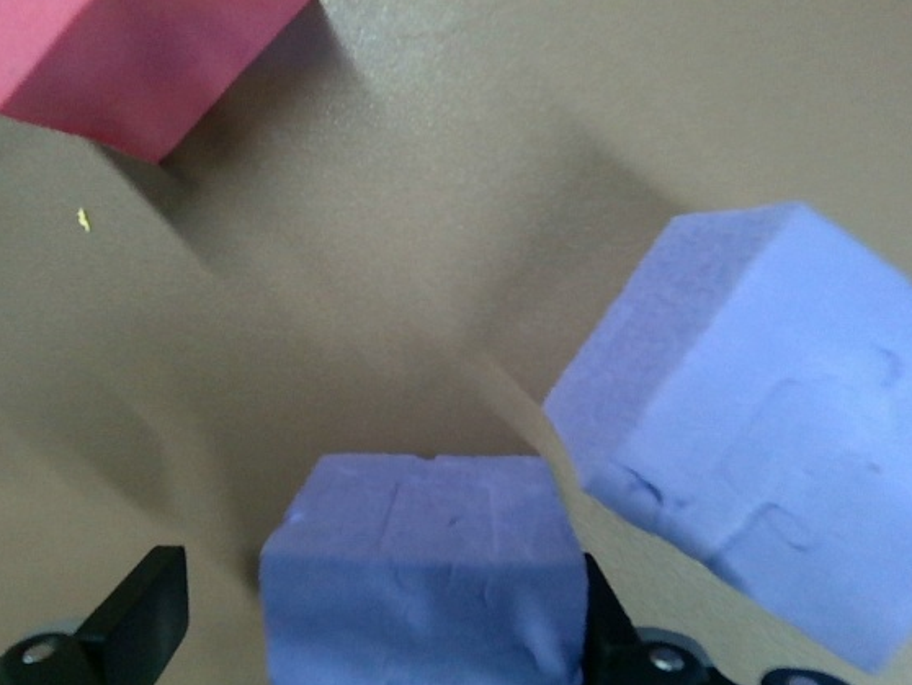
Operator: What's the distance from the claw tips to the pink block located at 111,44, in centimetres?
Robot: roughly 13 centimetres
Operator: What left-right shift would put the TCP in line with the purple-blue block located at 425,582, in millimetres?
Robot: For the purple-blue block located at 425,582: 13 millimetres right.
